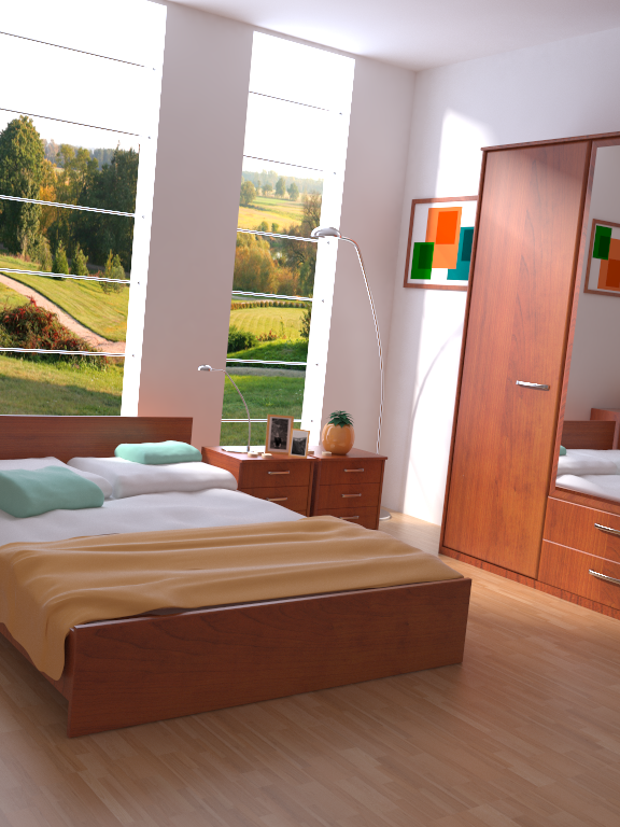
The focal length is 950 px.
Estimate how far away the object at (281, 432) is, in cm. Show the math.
Edges: (279, 415), (276, 455)
True size ≈ 20.1 cm
Apparent size = sqrt((279 - 276)^2 + (455 - 415)^2) = 40 px
Distance from the camera = focal length * true size / apparent size = 950 * 20.1 / 40 = 477.4 cm
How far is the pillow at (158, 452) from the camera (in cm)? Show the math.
Edges: (116, 456), (199, 450)
True size ≈ 39.1 cm
Apparent size = sqrt((199 - 116)^2 + (456 - 450)^2) = 83 px
Distance from the camera = focal length * true size / apparent size = 950 * 39.1 / 83 = 447.5 cm
